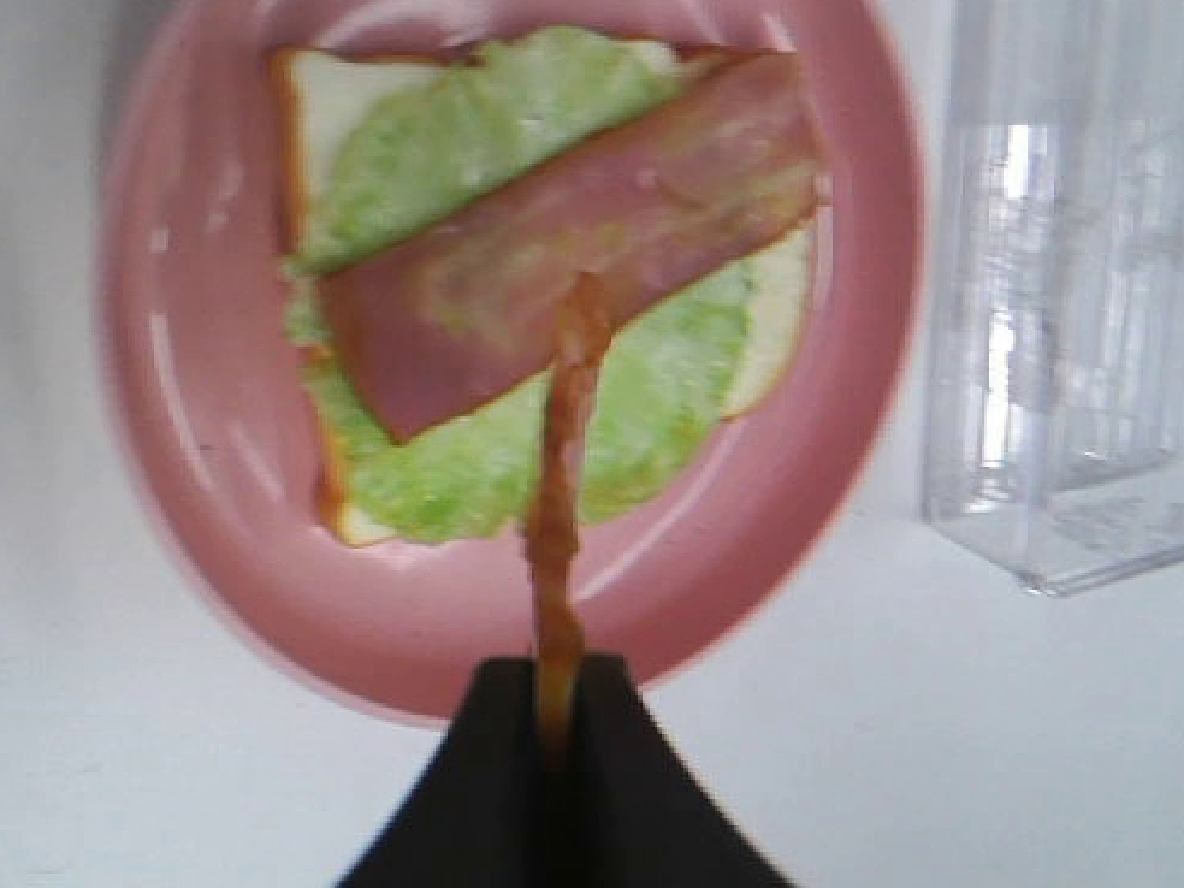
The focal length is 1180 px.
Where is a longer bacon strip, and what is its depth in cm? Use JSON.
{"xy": [441, 321], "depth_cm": 25.4}
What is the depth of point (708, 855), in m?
0.081
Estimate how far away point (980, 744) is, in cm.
42.1
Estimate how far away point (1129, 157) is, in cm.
38.3
